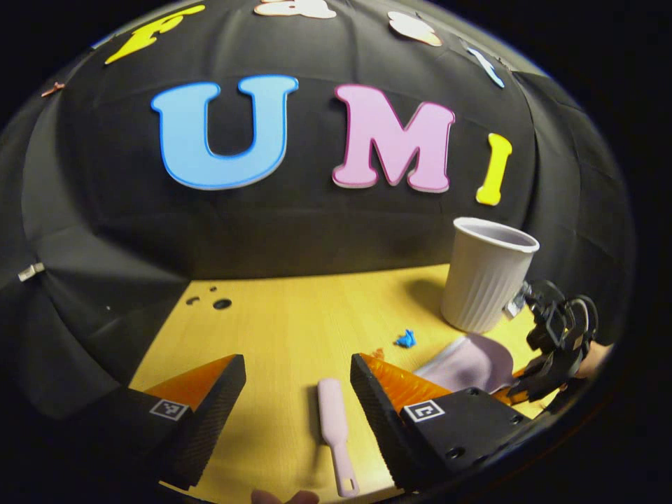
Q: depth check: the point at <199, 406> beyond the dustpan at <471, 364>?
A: No
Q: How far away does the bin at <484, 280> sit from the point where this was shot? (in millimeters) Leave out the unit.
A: 376
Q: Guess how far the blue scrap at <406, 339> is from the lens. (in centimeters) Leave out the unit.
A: 41.8
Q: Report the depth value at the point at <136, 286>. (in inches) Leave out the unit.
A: 16.7
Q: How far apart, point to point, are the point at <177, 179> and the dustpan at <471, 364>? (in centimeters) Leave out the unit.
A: 71.9
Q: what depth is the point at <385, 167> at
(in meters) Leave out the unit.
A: 0.469
